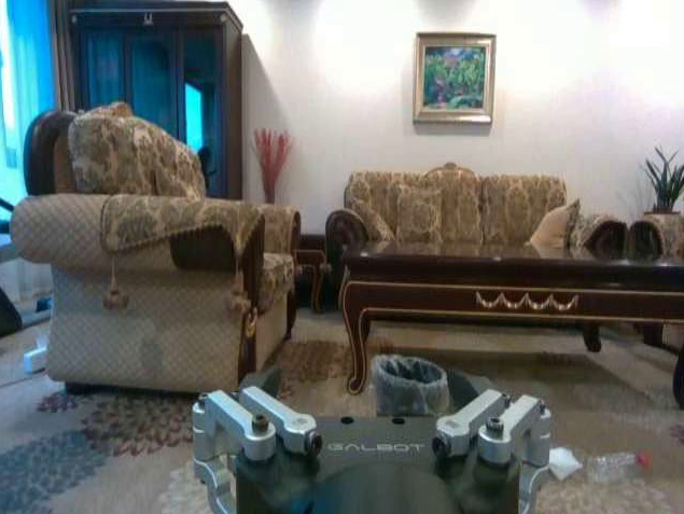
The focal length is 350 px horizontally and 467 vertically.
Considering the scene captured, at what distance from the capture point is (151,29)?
10.776ft

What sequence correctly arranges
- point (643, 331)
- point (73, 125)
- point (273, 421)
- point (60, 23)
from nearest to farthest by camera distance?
point (273, 421) → point (73, 125) → point (643, 331) → point (60, 23)

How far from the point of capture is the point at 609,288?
1.508 metres

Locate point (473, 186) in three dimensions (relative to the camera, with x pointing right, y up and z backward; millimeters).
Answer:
(1243, 497, -3264)

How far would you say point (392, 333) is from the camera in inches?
96.80

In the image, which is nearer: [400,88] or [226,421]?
[226,421]

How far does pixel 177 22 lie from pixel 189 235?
2.609 meters

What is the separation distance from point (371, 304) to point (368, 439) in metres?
1.485

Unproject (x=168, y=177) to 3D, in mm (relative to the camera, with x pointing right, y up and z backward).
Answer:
(-924, 319, -1867)

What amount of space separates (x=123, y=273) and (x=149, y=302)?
0.450 ft

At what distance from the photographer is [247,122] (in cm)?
363.9

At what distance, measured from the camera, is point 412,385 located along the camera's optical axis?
3.347 ft

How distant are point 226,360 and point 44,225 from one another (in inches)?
32.35

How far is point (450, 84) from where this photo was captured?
11.363 feet

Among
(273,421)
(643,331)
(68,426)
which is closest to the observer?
(273,421)

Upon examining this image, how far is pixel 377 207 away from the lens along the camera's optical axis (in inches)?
128.25

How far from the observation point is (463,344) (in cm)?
230.6

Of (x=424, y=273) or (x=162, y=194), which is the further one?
(x=162, y=194)

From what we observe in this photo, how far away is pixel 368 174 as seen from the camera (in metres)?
3.324

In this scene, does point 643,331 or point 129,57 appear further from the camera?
point 129,57

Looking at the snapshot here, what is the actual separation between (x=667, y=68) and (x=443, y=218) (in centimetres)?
243.0

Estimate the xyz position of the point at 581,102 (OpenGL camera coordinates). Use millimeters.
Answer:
(2358, 1138, -3375)

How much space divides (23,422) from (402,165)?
3.114 m
